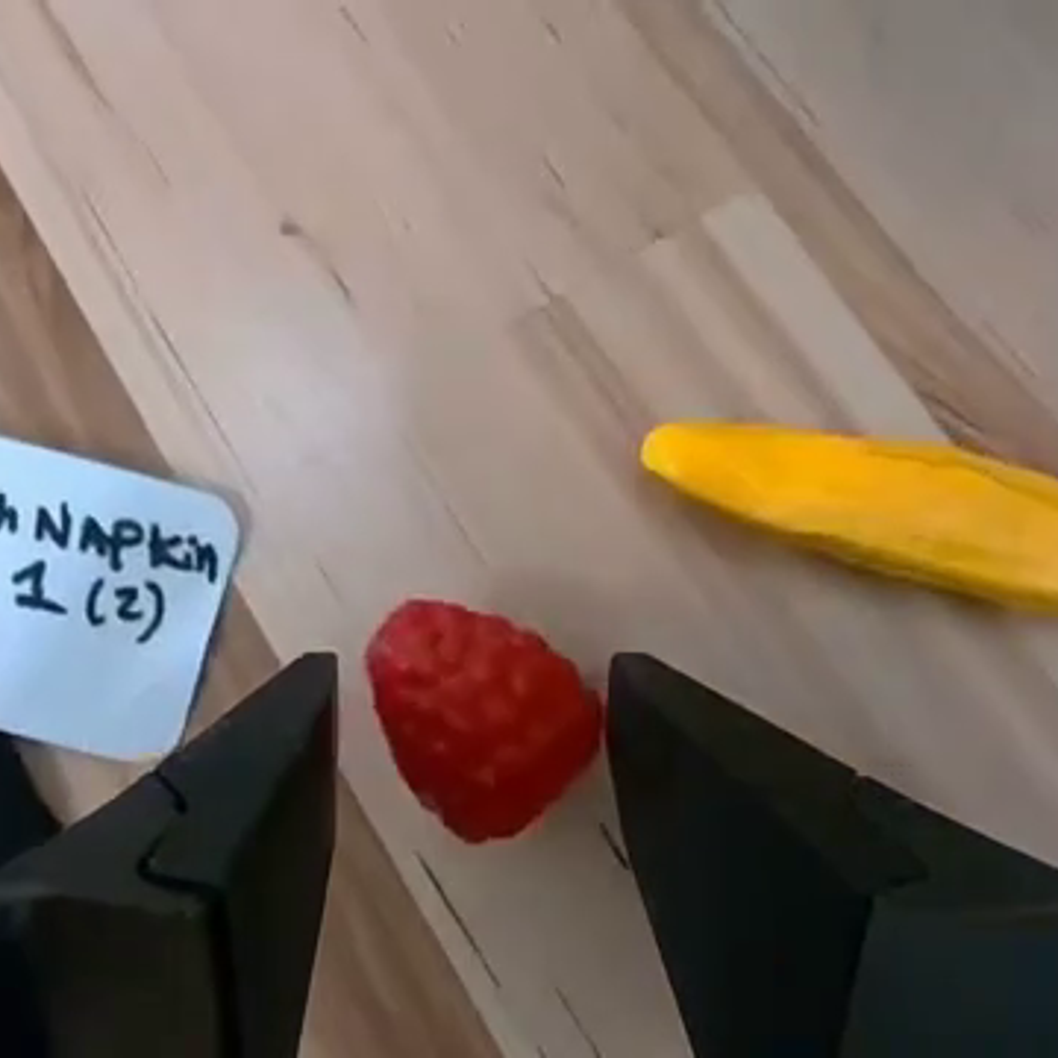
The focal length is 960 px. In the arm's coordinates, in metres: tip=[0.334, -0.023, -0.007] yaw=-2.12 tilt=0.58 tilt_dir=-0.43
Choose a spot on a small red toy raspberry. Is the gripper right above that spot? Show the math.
Small red toy raspberry: at (486, 712)
Where the gripper would land: (490, 703)
Gap right in the image ≈ 0.000 m
Gap up in the image ≈ -0.001 m
Image right, in the arm's axes = (cos(yaw), sin(yaw)) = (cos(-2.12), sin(-2.12)) = (-0.522, -0.853)
Image up, in the arm's axes = (-sin(yaw), cos(yaw)) = (0.853, -0.522)
Move = gap right · image right + gap up · image up = 0.000 · (-0.522, -0.853) + (-0.001) · (0.853, -0.522) = (-0.001, 0.001) m
New position = tip + move = (0.334, -0.023) + (-0.001, 0.001) = (0.333, -0.022) m
Length of the move = √((-0.001)² + 0.001²) = 0.001 m
Lined up (within 0.02 m)? 0.001 < 0.02, so yes
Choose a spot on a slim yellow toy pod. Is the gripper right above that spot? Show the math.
Slim yellow toy pod: at (936, 518)
Where the gripper would land: (490, 703)
Gap right in the image ≈ 0.051 m
Gap up in the image ≈ 0.021 m
Image right, in the arm's axes = (cos(yaw), sin(yaw)) = (cos(-2.12), sin(-2.12)) = (-0.522, -0.853)
Image up, in the arm's axes = (-sin(yaw), cos(yaw)) = (0.853, -0.522)
Move = gap right · image right + gap up · image up = 0.051 · (-0.522, -0.853) + 0.021 · (0.853, -0.522) = (-0.009, -0.054) m
New position = tip + move = (0.334, -0.023) + (-0.009, -0.054) = (0.325, -0.077) m
Length of the move = √((-0.009)² + (-0.054)²) = 0.055 m
Lined up (within 0.02 m)? 0.055 ≥ 0.02, so no
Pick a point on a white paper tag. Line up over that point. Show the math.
White paper tag: at (30, 583)
Where the gripper would land: (490, 703)
Gap right in the image ≈ -0.057 m
Gap up in the image ≈ 0.015 m
Image right, in the arm's axes = (cos(yaw), sin(yaw)) = (cos(-2.12), sin(-2.12)) = (-0.522, -0.853)
Image up, in the arm's axes = (-sin(yaw), cos(yaw)) = (0.853, -0.522)
Move = gap right · image right + gap up · image up = -0.057 · (-0.522, -0.853) + 0.015 · (0.853, -0.522) = (0.043, 0.041) m
New position = tip + move = (0.334, -0.023) + (0.043, 0.041) = (0.377, 0.018) m
Length of the move = √(0.043² + 0.041²) = 0.059 m
Lined up to begin with (within 0.02 m)? 0.059 ≥ 0.02, so no
